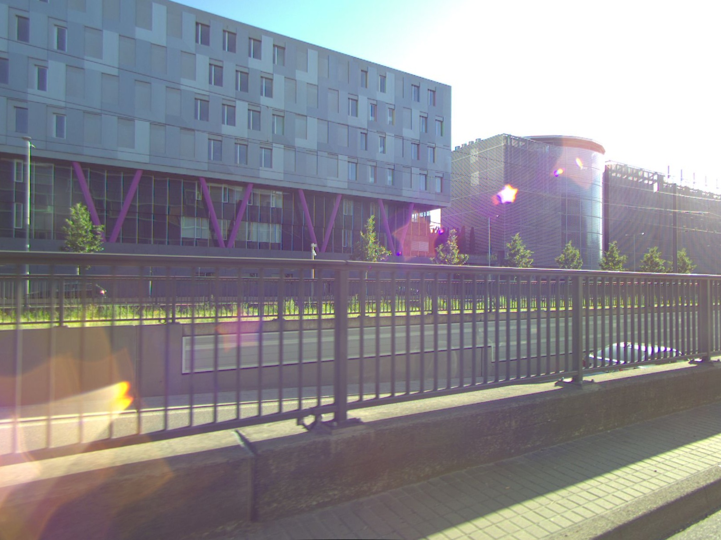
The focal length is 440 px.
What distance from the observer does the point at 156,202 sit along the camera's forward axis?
43.2 meters

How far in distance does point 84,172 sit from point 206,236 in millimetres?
12046

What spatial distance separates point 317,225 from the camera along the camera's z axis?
174 ft

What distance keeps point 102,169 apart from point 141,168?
3.26 metres

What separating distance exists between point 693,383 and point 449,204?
72822 millimetres

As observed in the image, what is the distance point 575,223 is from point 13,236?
75.5 m

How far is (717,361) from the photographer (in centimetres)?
527

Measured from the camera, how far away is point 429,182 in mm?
59629

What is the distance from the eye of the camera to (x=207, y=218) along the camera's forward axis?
4602 cm

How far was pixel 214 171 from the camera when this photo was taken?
45.0 meters

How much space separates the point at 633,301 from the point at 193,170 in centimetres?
4502

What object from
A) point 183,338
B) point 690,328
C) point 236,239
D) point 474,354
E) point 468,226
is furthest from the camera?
point 468,226

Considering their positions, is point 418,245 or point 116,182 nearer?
point 116,182

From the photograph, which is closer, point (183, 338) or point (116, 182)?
point (183, 338)

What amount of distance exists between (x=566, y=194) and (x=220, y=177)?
185ft

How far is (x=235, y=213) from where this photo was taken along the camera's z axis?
46533mm

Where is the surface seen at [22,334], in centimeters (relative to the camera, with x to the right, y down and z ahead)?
(-629, 114, 812)

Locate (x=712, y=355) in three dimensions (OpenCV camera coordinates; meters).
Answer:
(4.27, 0.99, 5.46)

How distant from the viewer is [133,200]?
42.1 metres

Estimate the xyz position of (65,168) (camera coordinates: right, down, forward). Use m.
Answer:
(-26.41, -8.75, 39.18)

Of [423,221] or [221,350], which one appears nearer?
[221,350]

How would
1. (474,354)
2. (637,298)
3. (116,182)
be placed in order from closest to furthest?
(637,298) < (474,354) < (116,182)

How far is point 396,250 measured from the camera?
187 ft
